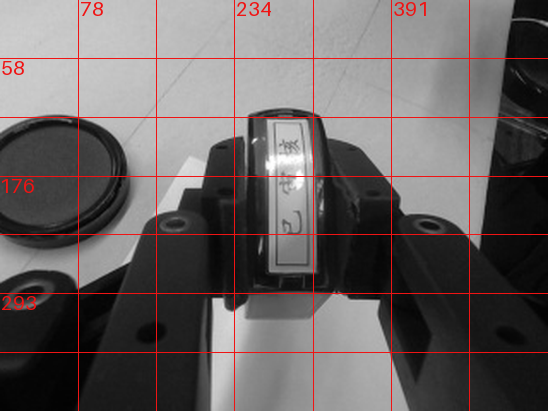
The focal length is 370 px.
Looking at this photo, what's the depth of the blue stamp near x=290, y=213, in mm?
~94 mm

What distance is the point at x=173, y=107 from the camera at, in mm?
~217 mm

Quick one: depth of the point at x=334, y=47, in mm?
~266 mm

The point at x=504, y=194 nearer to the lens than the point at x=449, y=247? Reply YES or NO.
NO

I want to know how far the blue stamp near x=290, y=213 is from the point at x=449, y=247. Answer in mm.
~37 mm

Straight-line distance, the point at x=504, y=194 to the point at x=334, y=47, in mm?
~172 mm

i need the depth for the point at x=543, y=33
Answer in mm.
~731 mm

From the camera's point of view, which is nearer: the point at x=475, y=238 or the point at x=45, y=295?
The point at x=45, y=295

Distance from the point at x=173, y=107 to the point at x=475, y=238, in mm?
~187 mm

